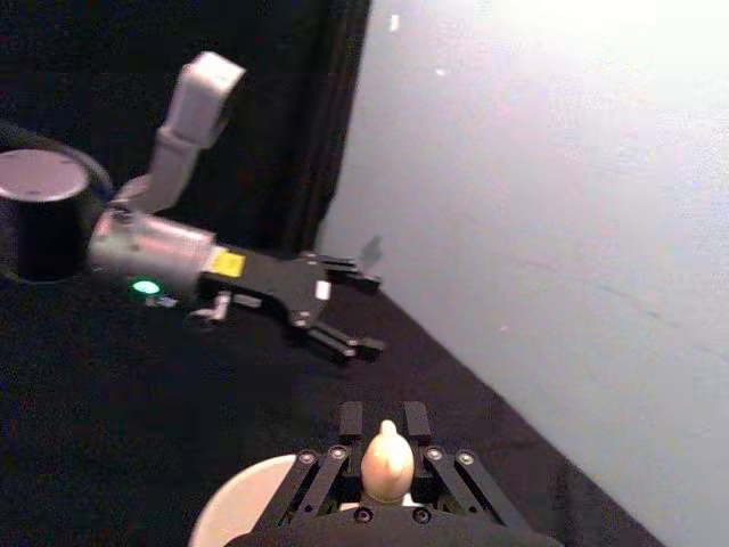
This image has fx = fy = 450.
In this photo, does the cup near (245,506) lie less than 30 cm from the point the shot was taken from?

yes

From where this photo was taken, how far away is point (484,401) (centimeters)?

roughly 53.0 cm

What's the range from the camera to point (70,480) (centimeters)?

roughly 29.9 cm

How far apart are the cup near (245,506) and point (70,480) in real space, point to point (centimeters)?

roughly 14.1 cm

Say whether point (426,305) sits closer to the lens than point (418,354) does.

no

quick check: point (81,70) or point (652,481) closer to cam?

point (652,481)

